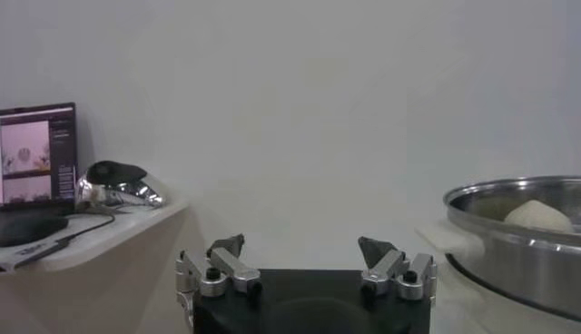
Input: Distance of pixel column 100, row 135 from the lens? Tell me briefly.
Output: The camera is 29.0 inches from pixel column 100, row 135.
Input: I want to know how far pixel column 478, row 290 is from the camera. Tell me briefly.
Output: Looks like 12.5 inches.
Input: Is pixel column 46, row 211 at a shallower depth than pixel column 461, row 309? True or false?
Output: false
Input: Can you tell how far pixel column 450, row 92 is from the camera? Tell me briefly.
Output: Somewhere near 25.2 inches.
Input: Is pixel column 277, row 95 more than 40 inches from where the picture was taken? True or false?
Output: false
